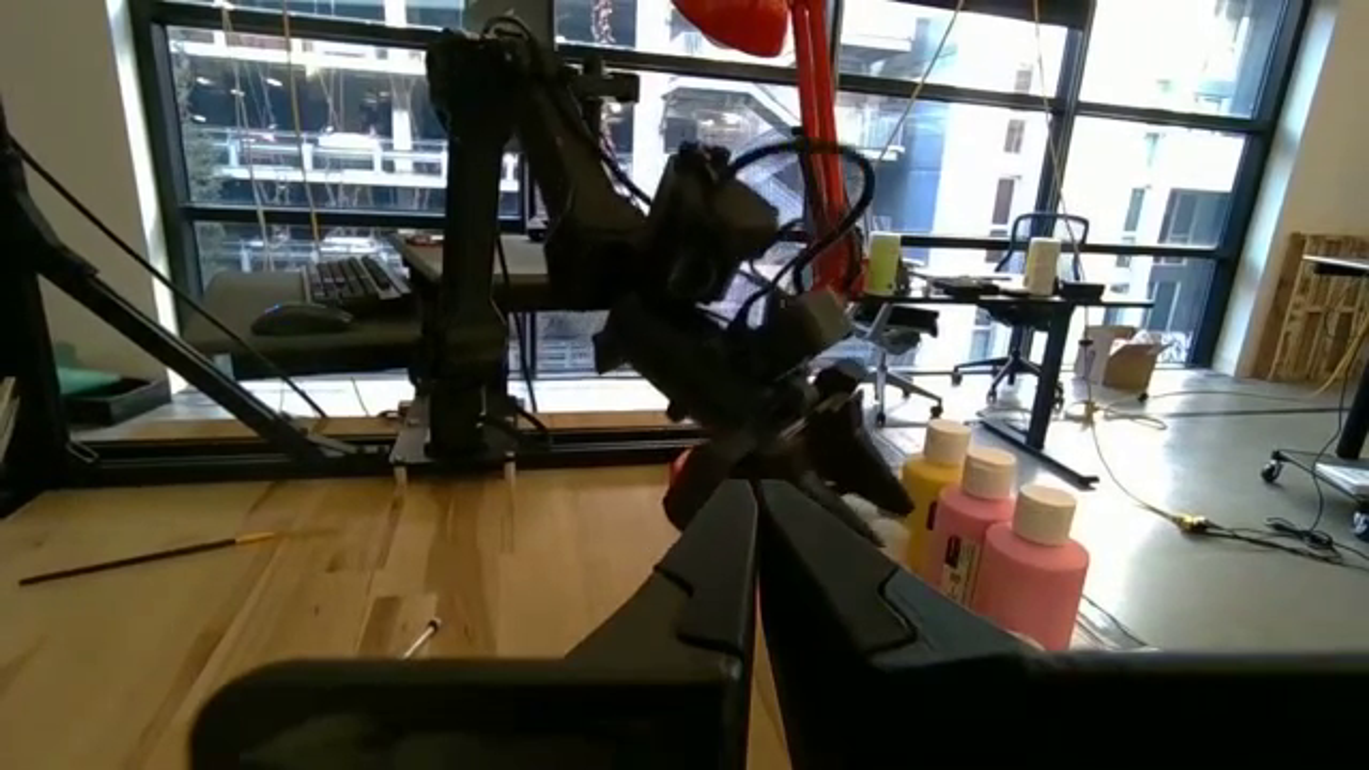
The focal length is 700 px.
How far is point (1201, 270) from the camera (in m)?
4.441
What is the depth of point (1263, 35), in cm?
400.4
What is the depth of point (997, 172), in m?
3.811
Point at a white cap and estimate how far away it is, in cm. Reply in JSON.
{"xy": [1042, 516], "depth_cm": 33.9}
